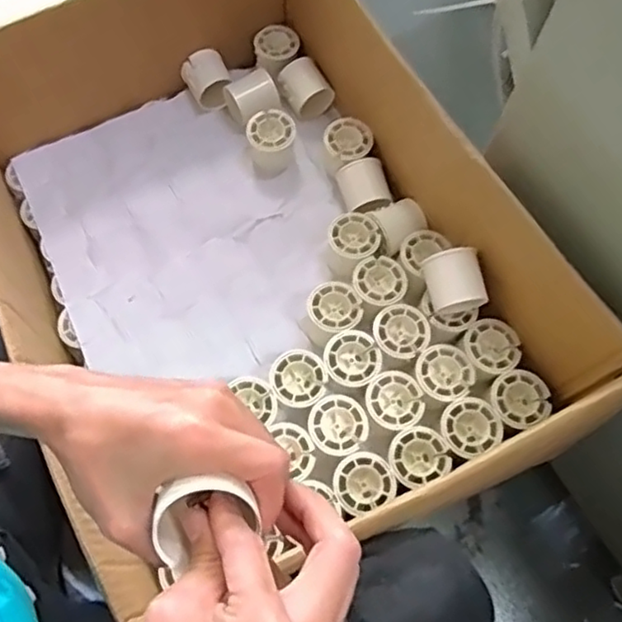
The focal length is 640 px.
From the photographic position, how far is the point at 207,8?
0.712 meters

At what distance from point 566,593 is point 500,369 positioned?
15.28 inches

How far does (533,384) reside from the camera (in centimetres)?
62.4

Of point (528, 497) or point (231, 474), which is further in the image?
point (528, 497)

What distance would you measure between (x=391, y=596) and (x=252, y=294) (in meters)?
0.342

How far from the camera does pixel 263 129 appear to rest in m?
0.715

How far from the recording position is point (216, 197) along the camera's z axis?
0.741 meters

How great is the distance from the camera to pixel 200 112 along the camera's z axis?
0.787m

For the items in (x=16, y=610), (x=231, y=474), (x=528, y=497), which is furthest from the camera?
(x=528, y=497)

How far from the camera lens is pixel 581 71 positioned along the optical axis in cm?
57.4

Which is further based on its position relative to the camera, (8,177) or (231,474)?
(8,177)

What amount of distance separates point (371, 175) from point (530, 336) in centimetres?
24.1

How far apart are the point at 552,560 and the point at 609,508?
0.157m

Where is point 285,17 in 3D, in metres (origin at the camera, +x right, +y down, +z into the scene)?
(-0.032, -0.365, 0.773)

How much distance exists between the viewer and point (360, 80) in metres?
0.729

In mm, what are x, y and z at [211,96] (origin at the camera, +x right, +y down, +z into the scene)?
(-123, -265, 771)

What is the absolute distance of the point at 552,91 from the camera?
0.589 metres

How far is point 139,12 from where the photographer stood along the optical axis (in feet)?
2.211

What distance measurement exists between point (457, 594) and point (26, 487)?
0.414 m

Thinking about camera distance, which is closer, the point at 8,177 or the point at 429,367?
the point at 429,367

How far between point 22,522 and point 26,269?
26.9 cm

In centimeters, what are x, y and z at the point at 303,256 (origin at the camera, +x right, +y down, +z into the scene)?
(-0.8, -6.2, 71.8)

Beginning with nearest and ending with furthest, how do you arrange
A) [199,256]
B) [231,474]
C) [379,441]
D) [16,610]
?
[231,474], [16,610], [379,441], [199,256]
